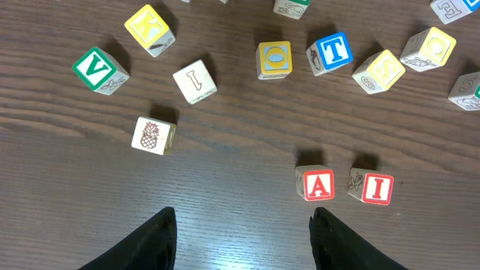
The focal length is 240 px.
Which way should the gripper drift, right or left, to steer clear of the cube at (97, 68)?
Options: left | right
right
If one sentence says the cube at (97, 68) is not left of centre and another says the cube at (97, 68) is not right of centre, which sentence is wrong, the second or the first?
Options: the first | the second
the first
